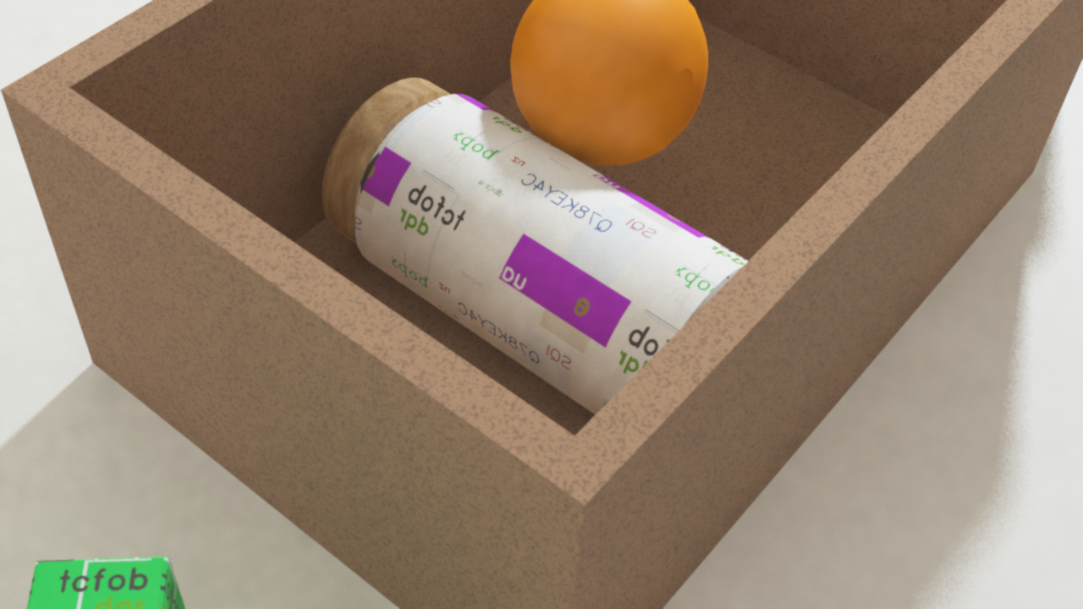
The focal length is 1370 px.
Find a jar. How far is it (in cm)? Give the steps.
Location: (517, 238)
Endpoints: (459, 321), (570, 157)
Span in pixels = √((570 − 459)² + (321 − 157)²) = 198 px
True span ≈ 6.4 cm
Depth = focal length × true span ÷ span in pixels = 1370 × 6.4 ÷ 198 = 44.3 cm
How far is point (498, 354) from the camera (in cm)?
46.7
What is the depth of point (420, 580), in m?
0.383
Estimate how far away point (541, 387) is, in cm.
45.9
